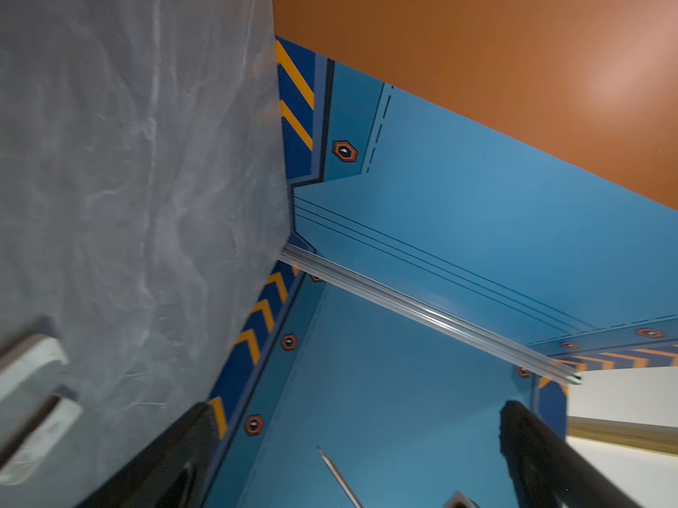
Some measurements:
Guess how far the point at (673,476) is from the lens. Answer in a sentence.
From the lens, the point at (673,476) is about 141.9 cm away.
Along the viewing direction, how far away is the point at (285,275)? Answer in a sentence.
The point at (285,275) lies at roughly 88.5 cm from the camera.
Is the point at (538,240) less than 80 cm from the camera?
yes
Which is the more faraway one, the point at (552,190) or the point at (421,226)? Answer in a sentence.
For the point at (552,190) versus the point at (421,226), the deeper object is the point at (421,226).
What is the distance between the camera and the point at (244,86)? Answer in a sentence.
The camera is separated from the point at (244,86) by 33.8 cm.
